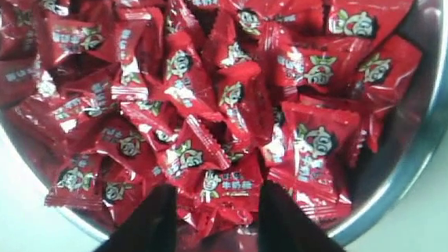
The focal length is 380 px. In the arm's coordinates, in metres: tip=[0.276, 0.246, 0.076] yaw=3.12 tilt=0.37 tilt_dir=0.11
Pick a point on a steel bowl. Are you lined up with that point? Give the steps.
Steel bowl: pixel (435, 24)
Where the gripper would land: (262, 135)
Gap right in the picture ≈ 0.056 m
Gap up in the picture ≈ 0.052 m
Picture right, in the arm's axes = (cos(yaw), sin(yaw)) = (cos(3.12), sin(3.12)) = (-1.000, 0.022)
Picture up, in the arm's axes = (-sin(yaw), cos(yaw)) = (-0.022, -1.000)
Move = gap right × picture right + gap up × picture up = 0.056 × (-1.000, 0.022) + 0.052 × (-0.022, -1.000) = (-0.057, -0.051) m
New position = tip + move = (0.276, 0.246) + (-0.057, -0.051) = (0.219, 0.195) m
Distance to move = √((-0.057)² + (-0.051)²) = 0.076 m
Lined up (within 0.02 m)? 0.076 ≥ 0.02, so no
